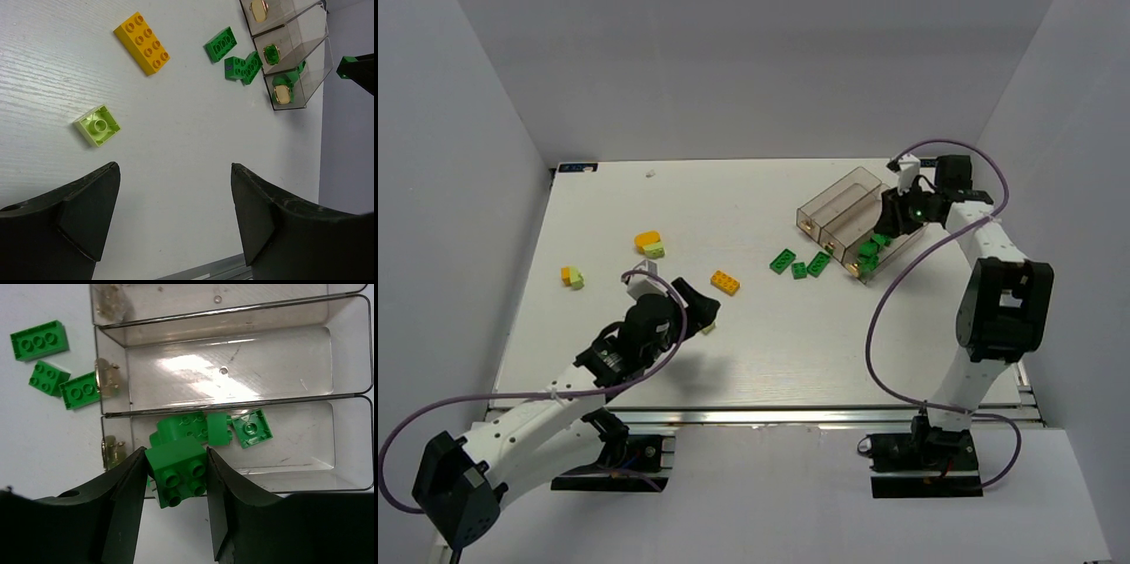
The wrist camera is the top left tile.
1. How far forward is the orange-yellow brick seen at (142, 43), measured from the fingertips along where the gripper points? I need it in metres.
0.171m
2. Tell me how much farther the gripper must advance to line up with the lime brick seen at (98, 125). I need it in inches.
3.1in
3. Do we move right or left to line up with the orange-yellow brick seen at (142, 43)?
left
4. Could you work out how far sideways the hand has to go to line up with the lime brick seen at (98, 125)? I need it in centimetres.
left 8.2cm
